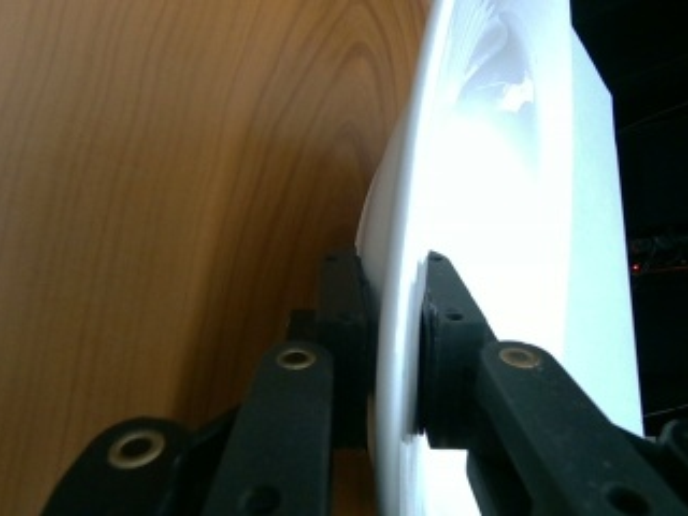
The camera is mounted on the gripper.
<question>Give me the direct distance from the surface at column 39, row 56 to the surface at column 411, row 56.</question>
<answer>181mm</answer>
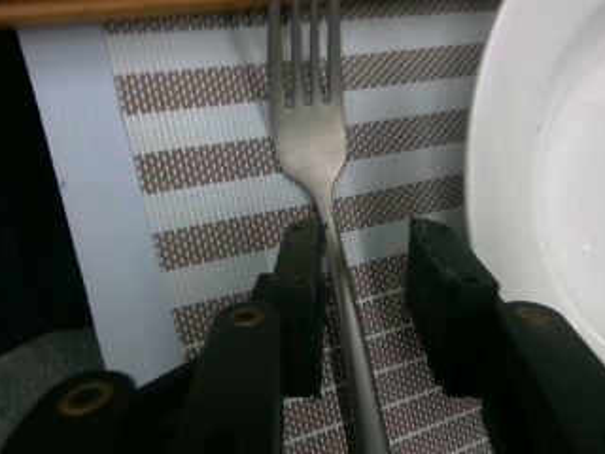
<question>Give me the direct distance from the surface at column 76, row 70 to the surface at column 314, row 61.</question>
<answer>67mm</answer>
